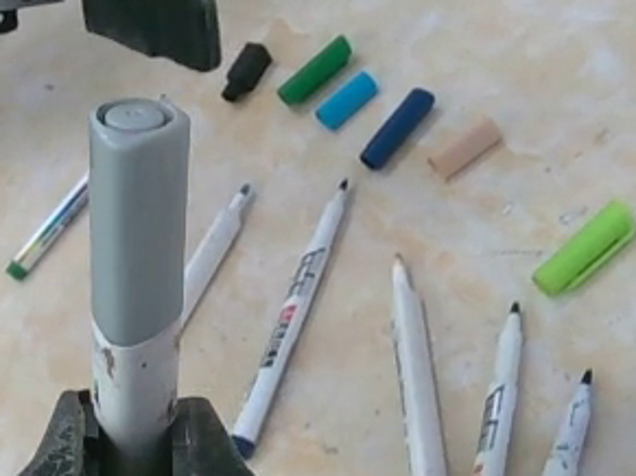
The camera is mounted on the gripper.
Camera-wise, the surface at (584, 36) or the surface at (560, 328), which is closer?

surface at (560, 328)

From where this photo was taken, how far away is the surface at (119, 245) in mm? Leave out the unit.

102

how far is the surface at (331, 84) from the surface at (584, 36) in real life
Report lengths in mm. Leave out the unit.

116

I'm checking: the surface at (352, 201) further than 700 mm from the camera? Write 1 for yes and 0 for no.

0

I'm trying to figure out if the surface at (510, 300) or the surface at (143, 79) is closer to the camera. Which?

surface at (510, 300)

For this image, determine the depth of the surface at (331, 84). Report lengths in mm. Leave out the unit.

440

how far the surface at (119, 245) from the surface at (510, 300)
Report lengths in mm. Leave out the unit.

262

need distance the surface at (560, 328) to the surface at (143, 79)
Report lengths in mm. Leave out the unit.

280

